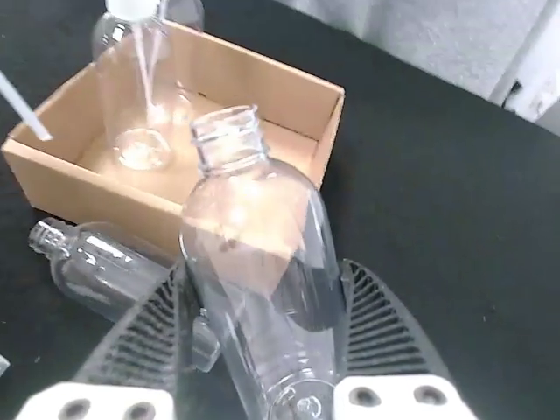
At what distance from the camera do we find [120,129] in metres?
0.25

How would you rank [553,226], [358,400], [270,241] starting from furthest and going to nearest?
[553,226] > [270,241] > [358,400]

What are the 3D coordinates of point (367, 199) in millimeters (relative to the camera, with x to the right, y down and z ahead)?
(66, -5, 286)

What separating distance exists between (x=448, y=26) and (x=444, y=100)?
0.222 feet

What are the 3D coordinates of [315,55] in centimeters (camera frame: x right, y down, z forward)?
(3.7, -14.0, 36.9)

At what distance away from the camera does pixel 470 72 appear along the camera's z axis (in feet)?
1.26

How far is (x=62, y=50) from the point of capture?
11.84 inches

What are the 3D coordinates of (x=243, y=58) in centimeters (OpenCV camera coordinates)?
(-2.2, -10.2, 27.3)

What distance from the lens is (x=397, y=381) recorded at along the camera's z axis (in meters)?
0.08

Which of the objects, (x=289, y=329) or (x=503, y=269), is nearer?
(x=289, y=329)

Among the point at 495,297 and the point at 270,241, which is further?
the point at 495,297

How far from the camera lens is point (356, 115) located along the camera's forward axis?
33.4 cm

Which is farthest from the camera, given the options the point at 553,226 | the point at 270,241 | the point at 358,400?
the point at 553,226

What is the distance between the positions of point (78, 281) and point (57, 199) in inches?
2.07

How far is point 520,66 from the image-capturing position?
372 mm

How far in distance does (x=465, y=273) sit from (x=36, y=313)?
25.8 centimetres

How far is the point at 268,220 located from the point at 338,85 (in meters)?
0.27

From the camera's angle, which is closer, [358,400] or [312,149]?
[358,400]

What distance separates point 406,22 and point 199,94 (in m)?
0.22

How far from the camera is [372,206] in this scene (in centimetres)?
28.3

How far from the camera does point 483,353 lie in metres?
0.24

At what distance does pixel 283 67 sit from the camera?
27.1 centimetres

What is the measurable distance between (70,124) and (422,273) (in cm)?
23.8
